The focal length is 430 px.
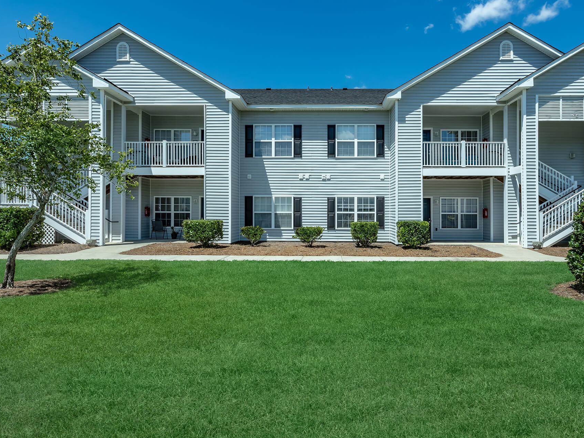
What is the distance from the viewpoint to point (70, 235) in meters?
18.2

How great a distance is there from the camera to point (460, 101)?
18.1 meters

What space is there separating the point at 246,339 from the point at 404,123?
15100 millimetres

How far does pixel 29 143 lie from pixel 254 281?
5017 mm

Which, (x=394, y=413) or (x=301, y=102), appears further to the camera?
(x=301, y=102)

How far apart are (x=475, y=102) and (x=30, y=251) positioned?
718 inches

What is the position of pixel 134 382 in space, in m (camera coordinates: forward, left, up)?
(4.25, 1.47, -1.55)

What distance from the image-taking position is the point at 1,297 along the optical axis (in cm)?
818

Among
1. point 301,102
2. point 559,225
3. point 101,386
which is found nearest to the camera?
point 101,386

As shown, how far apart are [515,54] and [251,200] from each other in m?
13.6

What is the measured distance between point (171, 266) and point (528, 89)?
1490cm

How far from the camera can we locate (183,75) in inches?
756

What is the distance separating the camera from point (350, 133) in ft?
65.4

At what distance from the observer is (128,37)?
63.5 feet

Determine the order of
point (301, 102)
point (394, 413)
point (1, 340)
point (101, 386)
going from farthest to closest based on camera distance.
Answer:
point (301, 102) → point (1, 340) → point (101, 386) → point (394, 413)

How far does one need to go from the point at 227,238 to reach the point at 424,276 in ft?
35.6

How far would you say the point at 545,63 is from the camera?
1800 centimetres

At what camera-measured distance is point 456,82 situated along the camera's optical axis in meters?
18.1

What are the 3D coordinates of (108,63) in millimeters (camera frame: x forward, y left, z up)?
(19623, 8044, 6889)

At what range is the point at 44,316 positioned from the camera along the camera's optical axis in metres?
6.80

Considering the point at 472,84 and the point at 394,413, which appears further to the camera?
the point at 472,84

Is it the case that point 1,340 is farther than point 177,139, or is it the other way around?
point 177,139

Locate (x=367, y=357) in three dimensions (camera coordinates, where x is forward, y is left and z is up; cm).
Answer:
(467, -84, -151)
